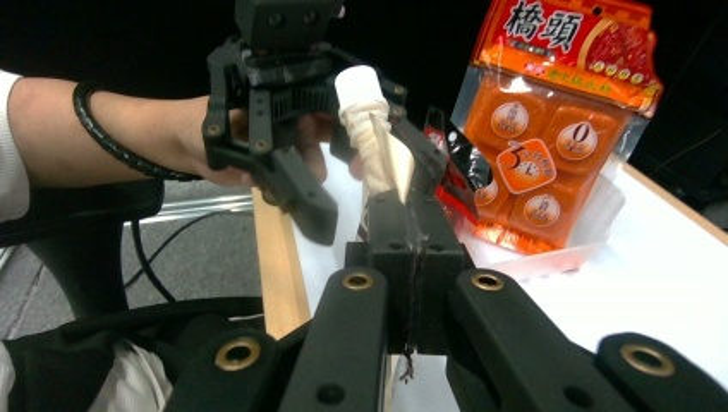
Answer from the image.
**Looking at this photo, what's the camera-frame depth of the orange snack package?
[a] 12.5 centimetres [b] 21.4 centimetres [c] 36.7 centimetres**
[c]

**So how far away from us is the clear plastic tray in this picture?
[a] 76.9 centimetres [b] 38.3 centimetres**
[b]

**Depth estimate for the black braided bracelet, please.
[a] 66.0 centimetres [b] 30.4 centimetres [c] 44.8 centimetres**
[b]

